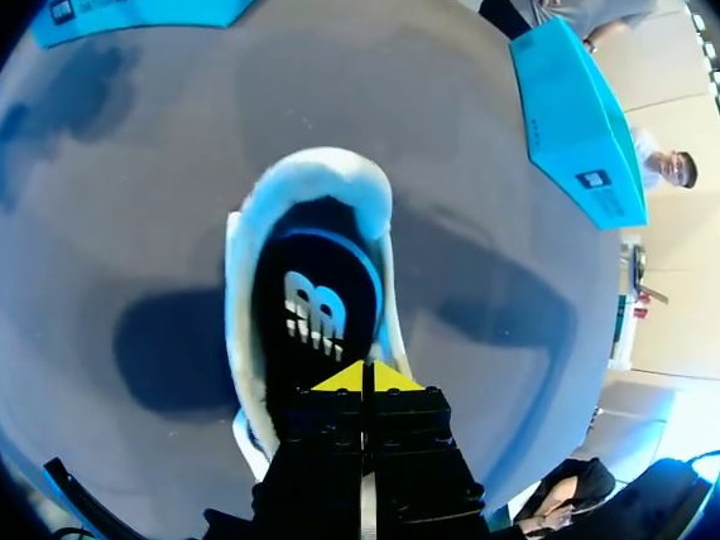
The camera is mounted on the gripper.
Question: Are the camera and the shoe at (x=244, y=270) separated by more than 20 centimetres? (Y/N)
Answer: N

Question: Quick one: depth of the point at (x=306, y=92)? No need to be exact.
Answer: 18 centimetres

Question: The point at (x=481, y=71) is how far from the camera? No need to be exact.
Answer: 27 centimetres

